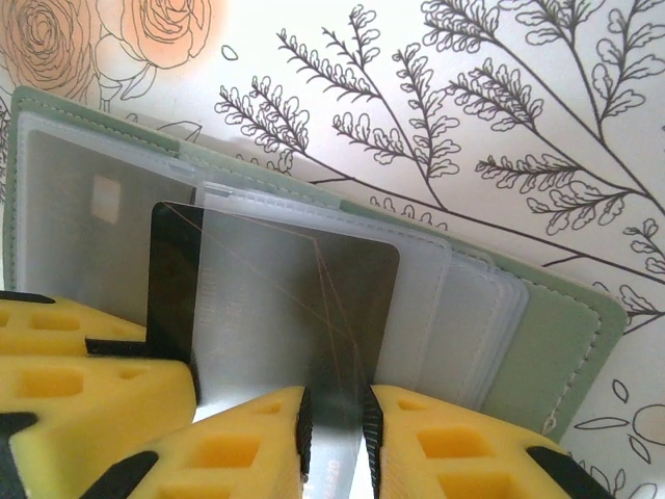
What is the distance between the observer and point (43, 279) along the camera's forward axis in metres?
0.119

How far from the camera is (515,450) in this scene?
0.203 feet

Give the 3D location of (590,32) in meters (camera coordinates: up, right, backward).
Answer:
(0.037, 0.044, -0.068)

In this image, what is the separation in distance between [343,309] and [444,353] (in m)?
0.023

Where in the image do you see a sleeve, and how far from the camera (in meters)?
(281, 270), 0.090 meters

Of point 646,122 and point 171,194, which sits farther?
point 171,194

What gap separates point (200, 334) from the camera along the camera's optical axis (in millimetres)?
96

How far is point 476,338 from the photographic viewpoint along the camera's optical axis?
0.083 meters

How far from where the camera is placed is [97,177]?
104 mm

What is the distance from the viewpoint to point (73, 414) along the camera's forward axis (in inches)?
2.55

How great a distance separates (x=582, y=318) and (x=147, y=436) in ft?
0.286

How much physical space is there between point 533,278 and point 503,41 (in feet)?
0.146

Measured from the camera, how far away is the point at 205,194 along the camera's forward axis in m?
0.092

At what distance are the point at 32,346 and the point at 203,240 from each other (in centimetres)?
4.2

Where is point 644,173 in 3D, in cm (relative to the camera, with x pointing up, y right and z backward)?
(1.3, 5.4, -7.0)

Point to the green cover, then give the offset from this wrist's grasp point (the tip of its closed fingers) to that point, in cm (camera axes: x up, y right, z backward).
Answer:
[551,343], offset (1.7, 4.1, 1.4)

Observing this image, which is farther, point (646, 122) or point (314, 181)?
point (314, 181)

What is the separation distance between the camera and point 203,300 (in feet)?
0.309
